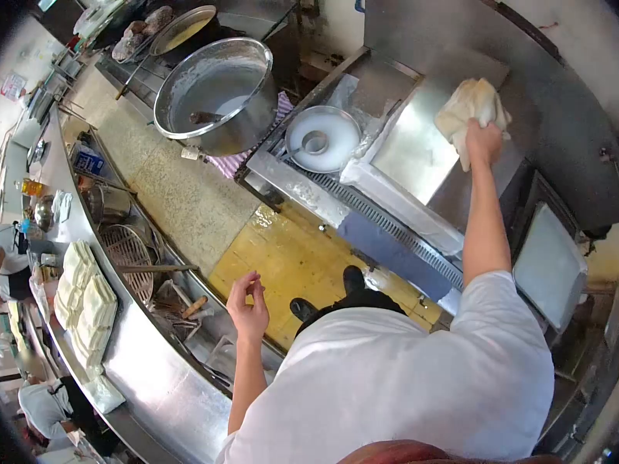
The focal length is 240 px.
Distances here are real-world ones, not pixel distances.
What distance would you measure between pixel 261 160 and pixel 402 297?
3.929 feet

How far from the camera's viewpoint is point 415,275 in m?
0.67

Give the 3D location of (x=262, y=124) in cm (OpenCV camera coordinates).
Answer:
(-14.4, -32.1, 65.7)

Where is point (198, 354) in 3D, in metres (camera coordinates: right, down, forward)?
(-0.724, 0.784, 1.265)

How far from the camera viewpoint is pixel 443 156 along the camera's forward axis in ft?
2.97

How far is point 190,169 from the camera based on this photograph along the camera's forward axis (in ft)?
5.33

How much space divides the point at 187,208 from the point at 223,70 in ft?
4.06

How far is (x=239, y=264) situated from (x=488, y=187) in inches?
57.45

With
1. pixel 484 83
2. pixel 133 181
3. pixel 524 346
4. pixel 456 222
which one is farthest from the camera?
pixel 133 181

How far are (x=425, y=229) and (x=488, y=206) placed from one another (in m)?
0.31

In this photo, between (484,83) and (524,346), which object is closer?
(524,346)

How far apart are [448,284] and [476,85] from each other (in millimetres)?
590

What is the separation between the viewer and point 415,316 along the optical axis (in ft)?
4.39

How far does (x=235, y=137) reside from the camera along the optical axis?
2.270ft

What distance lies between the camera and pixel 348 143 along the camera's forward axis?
707mm

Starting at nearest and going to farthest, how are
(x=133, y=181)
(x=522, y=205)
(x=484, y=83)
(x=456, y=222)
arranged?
(x=484, y=83), (x=456, y=222), (x=522, y=205), (x=133, y=181)

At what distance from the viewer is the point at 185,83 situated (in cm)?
59.7

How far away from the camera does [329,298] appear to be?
1414 millimetres

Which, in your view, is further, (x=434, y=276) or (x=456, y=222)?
(x=434, y=276)

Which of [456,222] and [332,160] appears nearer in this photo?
[456,222]

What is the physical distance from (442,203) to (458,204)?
0.04 meters

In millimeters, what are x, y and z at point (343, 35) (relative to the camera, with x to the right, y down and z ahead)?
(199, -1259, 1127)

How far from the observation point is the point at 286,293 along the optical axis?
1469 mm
